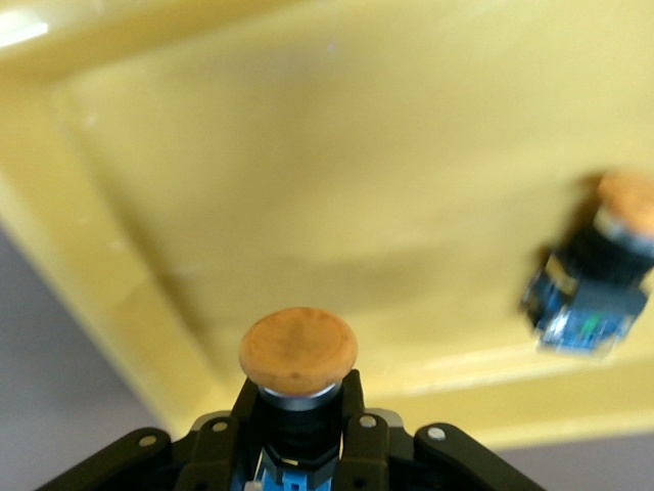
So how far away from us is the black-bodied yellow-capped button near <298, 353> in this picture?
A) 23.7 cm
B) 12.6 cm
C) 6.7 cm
B) 12.6 cm

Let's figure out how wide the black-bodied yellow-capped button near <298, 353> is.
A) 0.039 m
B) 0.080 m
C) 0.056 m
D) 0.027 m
A) 0.039 m

